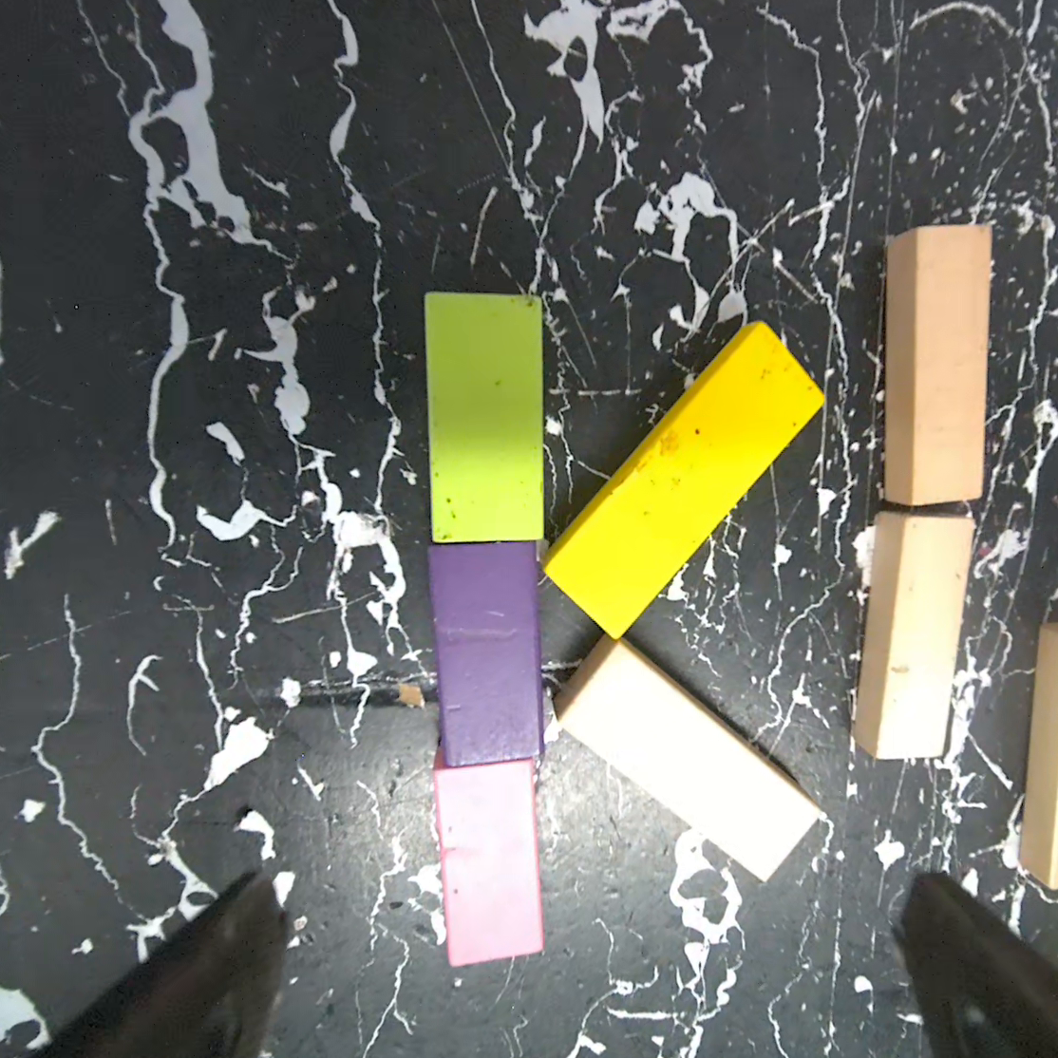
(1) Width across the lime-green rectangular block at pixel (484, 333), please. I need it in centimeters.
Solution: 3.0 cm
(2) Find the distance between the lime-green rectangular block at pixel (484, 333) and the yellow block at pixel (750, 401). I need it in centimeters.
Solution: 7.5 cm
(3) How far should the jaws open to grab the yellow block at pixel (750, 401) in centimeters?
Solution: 3.1 cm
